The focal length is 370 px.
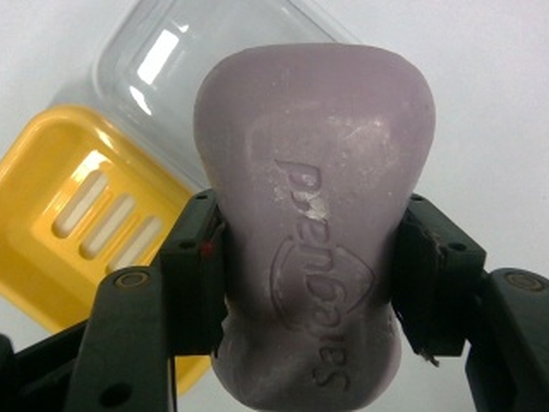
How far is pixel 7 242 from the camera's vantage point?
178mm

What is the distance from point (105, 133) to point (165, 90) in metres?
0.043

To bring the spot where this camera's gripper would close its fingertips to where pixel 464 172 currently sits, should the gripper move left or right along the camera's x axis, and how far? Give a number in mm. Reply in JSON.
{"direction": "right", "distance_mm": 89}

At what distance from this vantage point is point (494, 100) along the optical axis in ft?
0.609

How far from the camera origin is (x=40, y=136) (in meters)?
0.155

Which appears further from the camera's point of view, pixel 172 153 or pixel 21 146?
pixel 172 153

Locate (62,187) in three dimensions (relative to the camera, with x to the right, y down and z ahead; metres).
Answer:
(-0.105, -0.009, 0.182)

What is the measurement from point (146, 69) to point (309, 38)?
8.2 cm

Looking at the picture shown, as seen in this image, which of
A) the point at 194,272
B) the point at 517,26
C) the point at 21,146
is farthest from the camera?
the point at 517,26

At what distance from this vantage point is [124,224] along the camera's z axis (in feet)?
0.618

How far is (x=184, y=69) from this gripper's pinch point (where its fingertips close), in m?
0.115

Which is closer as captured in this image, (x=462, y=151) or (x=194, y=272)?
(x=194, y=272)

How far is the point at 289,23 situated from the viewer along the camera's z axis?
0.179m

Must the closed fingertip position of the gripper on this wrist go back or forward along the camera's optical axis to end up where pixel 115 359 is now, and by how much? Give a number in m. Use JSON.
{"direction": "back", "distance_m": 0.060}

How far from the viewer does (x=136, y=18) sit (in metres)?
0.178

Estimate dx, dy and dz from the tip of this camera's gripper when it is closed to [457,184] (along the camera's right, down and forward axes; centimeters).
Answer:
(8.6, -1.8, 8.1)

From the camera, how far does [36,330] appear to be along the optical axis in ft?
0.676

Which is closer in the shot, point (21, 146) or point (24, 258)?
point (21, 146)

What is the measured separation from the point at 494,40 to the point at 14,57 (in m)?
0.237

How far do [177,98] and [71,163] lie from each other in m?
0.061

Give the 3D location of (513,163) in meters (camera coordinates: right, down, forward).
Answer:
(0.123, -0.022, 0.191)

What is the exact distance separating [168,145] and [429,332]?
6.01 inches

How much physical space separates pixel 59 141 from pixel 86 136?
0.014 meters

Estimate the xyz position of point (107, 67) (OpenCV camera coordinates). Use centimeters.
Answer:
(-8.3, -6.9, 18.2)

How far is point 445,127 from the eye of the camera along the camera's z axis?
18.8 centimetres

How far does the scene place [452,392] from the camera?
21.5cm

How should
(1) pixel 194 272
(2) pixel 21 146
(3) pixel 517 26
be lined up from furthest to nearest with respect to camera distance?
(3) pixel 517 26, (2) pixel 21 146, (1) pixel 194 272
